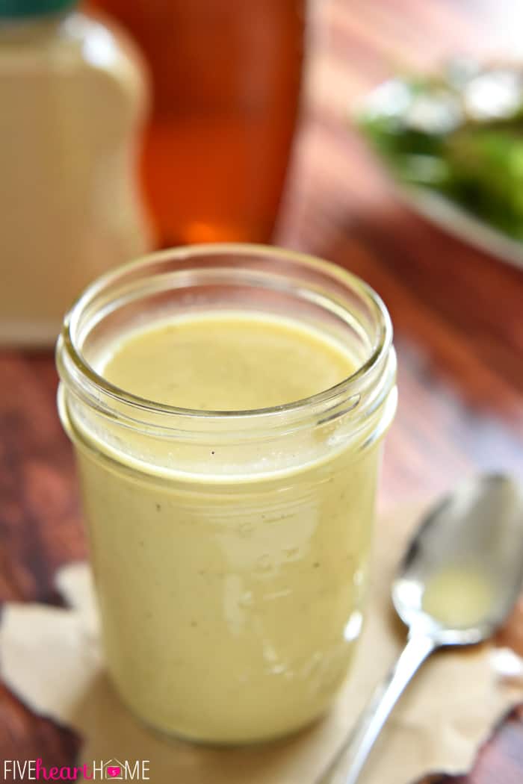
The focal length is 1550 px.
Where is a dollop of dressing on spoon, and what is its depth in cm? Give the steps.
Position in the image: (458, 596)
Opposite edges: (422, 601), (492, 591)
Span in the image = sqrt((492 - 422)^2 + (601 - 591)^2) = 71 px
Real span ≈ 1.8 cm
Depth = focal length * real span / span in the image = 1550 * 1.8 / 71 = 39.3 cm
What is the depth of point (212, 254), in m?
0.370
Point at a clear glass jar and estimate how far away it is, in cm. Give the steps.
Position in the image: (234, 515)
Opposite edges: (226, 245), (230, 742)
Span in the image = sqrt((230 - 226)^2 + (742 - 245)^2) = 497 px
Real span ≈ 10.9 cm
Depth = focal length * real span / span in the image = 1550 * 10.9 / 497 = 34.0 cm
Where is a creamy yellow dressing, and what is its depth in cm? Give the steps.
Position in the image: (228, 544)
Opposite edges: (228, 741), (232, 315)
Span in the image = sqrt((232 - 228)^2 + (741 - 315)^2) = 426 px
Real span ≈ 9.5 cm
Depth = focal length * real span / span in the image = 1550 * 9.5 / 426 = 34.6 cm
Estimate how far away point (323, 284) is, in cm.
36.7
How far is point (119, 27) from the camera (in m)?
0.497
